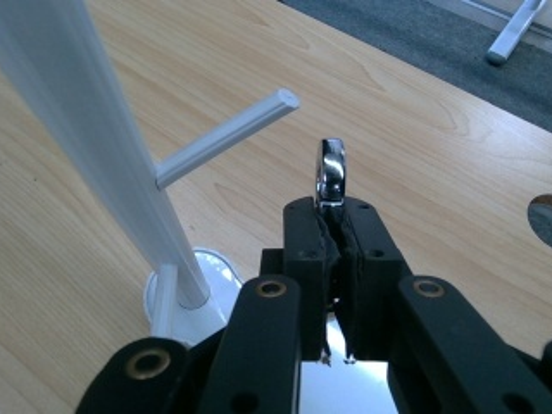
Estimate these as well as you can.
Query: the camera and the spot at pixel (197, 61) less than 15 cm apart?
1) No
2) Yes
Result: 1
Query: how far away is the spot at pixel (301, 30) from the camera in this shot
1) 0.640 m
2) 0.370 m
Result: 2
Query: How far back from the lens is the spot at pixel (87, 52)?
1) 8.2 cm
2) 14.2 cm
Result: 1
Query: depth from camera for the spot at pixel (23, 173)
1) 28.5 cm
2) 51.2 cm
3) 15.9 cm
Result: 1
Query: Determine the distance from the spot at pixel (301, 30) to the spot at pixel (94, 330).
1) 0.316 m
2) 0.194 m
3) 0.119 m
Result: 1
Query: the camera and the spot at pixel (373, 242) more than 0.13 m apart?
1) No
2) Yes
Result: 1
